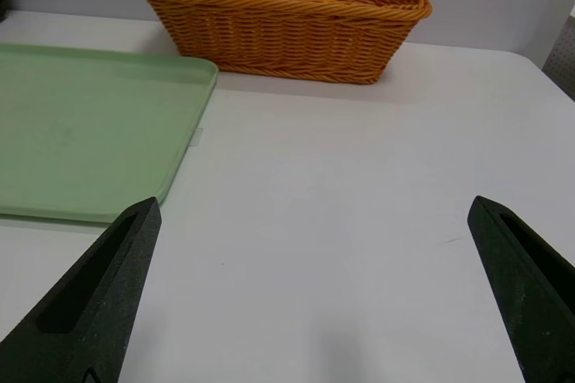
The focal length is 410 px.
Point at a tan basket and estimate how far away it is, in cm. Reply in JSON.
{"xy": [309, 39], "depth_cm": 40.9}
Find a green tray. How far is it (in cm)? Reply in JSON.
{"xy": [26, 130], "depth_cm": 34.2}
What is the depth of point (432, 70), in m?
0.497
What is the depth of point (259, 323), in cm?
21.7
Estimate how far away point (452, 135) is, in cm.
37.8
